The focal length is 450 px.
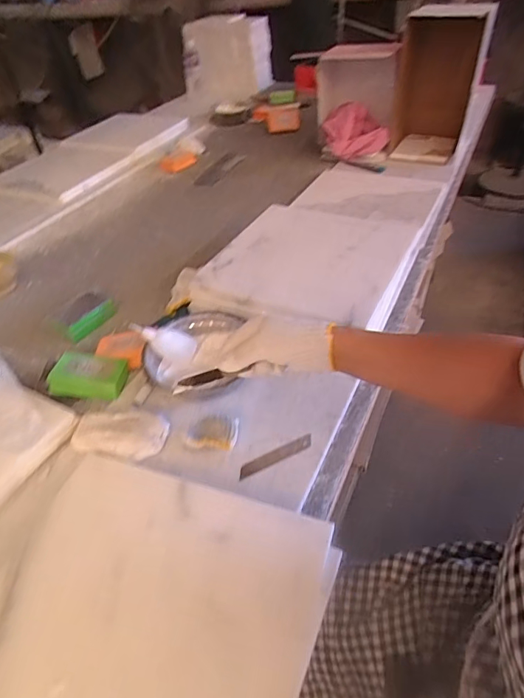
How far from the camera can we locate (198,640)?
15.88 inches

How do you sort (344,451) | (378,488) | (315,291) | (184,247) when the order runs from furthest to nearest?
(378,488) > (184,247) > (315,291) > (344,451)

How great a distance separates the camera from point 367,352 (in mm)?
461

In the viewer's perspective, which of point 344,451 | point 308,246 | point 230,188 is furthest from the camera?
point 230,188

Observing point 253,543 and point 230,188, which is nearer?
point 253,543

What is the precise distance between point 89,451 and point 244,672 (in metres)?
0.295

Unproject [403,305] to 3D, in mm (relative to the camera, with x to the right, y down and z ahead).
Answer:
(237, -74, 754)

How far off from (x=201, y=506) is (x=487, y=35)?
1.242m

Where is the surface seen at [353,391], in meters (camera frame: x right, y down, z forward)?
(0.124, 0.058, 0.614)

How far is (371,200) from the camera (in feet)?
3.281

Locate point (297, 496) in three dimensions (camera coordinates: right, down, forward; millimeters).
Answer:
(40, 164, 506)

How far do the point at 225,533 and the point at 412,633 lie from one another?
8.24 inches

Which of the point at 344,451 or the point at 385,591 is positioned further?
the point at 344,451

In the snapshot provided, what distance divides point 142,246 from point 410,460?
3.108ft

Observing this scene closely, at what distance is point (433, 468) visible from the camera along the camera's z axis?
1304 mm

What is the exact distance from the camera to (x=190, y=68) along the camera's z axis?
171.0cm

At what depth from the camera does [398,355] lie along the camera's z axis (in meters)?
0.446

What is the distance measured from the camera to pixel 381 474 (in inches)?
51.64

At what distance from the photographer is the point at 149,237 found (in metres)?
0.950

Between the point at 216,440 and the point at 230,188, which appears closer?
the point at 216,440

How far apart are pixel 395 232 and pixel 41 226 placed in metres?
0.772

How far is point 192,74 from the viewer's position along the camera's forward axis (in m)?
1.725

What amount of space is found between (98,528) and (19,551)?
0.291 feet
